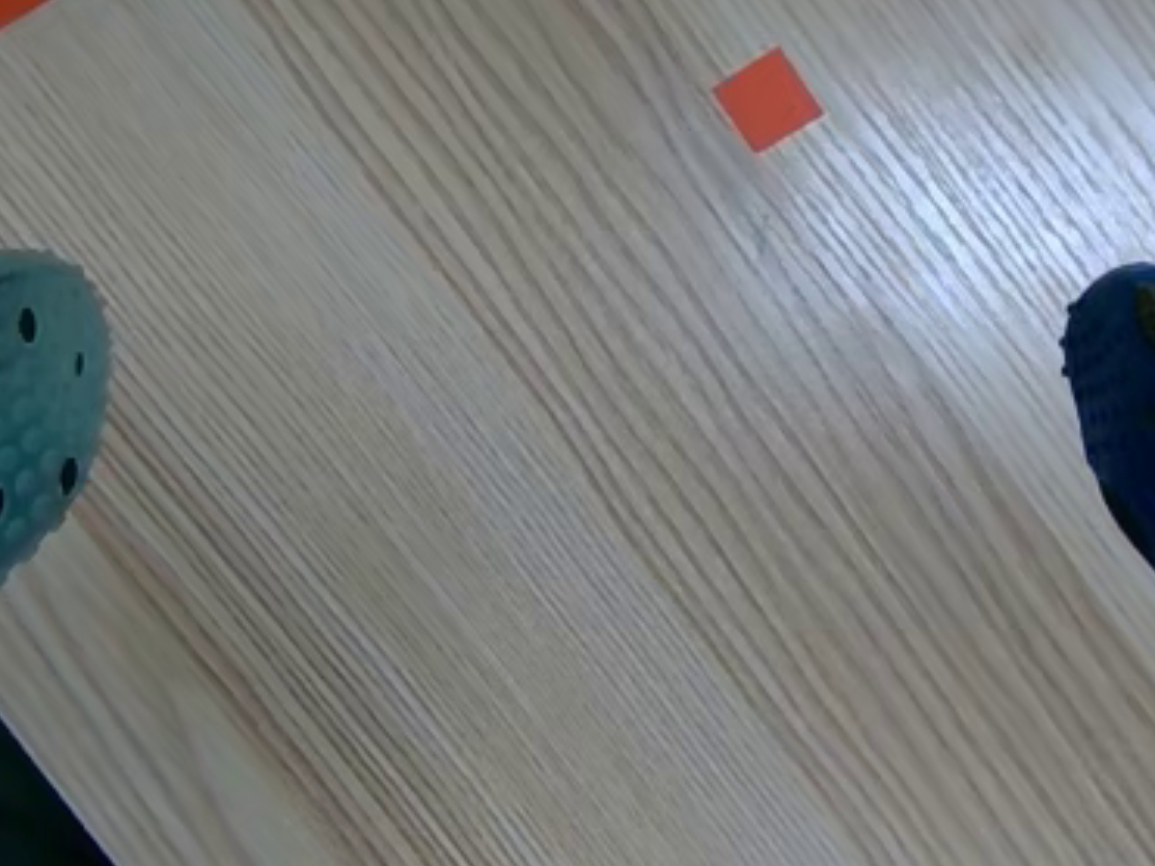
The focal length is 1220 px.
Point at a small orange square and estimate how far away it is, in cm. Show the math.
Pixel: (767, 98)
Edge pixels: (732, 126), (802, 79)
Apparent size = √((802 − 732)² + (126 − 79)²) = 84 px
Actual size ≈ 2.1 cm
Depth = focal length × actual size ÷ apparent size = 1220 × 2.1 ÷ 84 = 30.5 cm
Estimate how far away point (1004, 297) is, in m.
0.30
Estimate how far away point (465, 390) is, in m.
0.27
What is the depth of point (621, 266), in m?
0.28
